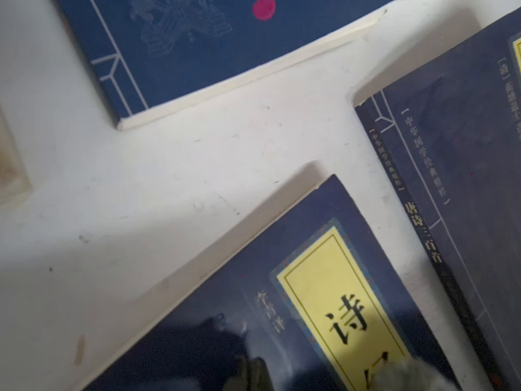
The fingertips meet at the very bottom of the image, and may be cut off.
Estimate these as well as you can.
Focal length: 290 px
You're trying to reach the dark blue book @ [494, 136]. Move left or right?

Right

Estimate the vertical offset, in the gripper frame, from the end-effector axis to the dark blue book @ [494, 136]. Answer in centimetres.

5.3 cm up

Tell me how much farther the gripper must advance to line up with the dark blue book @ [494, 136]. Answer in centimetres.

8.9 cm

